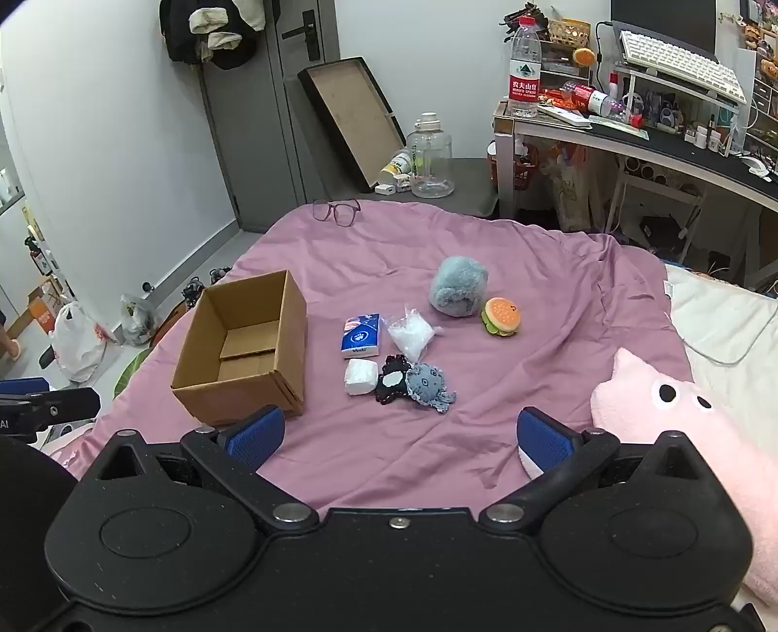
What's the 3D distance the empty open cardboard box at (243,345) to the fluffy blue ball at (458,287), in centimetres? ~34.8 centimetres.
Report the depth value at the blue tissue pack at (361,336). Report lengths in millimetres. ~510 millimetres.
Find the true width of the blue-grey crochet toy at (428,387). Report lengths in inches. ~2.7 inches.
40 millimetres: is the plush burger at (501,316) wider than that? Yes.
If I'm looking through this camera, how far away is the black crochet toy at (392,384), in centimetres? ~44.7 centimetres.
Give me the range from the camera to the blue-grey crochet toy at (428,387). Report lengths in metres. ~0.428 metres.
